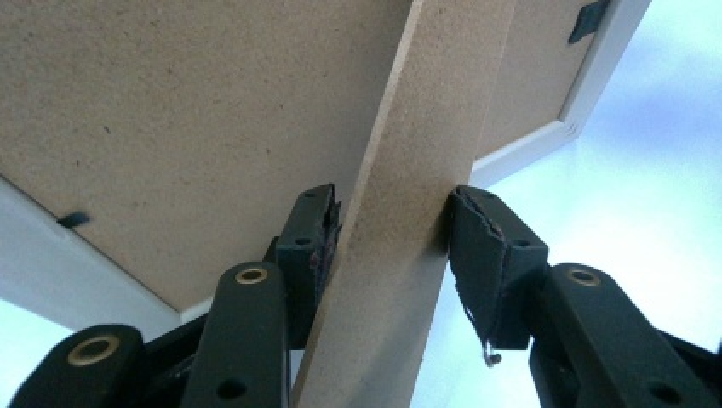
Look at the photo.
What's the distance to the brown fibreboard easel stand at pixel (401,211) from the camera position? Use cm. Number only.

8.4

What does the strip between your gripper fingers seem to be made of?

Brown fibreboard

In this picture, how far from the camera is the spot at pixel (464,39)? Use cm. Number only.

9.3

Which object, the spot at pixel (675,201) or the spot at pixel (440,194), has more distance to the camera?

spot at pixel (675,201)

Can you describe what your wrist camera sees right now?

My two black gripper fingers are on either side of a flat brown strip that stands out from a larger brown panel. The panel has a pale frame around it and small dark tabs at its edges, so it looks like the back of a picture frame. Beyond it is a bright, bluish-white background.

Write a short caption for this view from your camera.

Black gripper around a picture frame's back stand

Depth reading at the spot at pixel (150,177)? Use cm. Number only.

13.0

